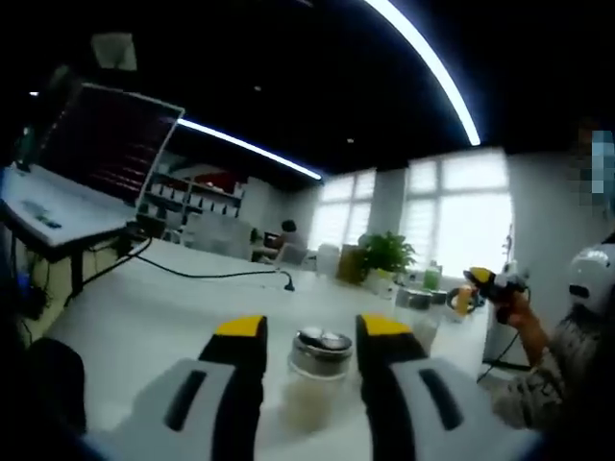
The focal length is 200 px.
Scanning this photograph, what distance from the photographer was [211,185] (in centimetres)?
477.5

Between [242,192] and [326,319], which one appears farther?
[242,192]

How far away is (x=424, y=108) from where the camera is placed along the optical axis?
195.3cm

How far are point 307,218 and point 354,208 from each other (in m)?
1.559

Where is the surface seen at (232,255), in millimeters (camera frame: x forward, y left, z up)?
(1453, 627, -223)

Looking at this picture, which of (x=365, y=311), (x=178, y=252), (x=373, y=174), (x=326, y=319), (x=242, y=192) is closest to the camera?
(x=326, y=319)

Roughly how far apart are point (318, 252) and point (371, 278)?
1.252 ft

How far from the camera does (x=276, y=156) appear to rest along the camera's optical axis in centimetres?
371.1

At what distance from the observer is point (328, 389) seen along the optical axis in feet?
0.358

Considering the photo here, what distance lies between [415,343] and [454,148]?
3.298 m

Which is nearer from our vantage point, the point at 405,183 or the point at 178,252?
the point at 178,252

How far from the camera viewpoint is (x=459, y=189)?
7.096ft

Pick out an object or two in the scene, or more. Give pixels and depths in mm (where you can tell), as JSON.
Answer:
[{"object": "cable", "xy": [207, 277]}, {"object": "seasoning bottle", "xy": [315, 379], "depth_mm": 107}, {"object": "potted plant", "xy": [384, 255], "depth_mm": 1073}, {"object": "table", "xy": [144, 307]}]

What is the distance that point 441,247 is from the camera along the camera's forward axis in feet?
7.383

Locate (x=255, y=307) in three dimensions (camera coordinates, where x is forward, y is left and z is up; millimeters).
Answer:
(395, 125, -174)

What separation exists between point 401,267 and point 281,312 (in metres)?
0.873

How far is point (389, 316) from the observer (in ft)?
1.778

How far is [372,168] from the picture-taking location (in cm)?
371.9
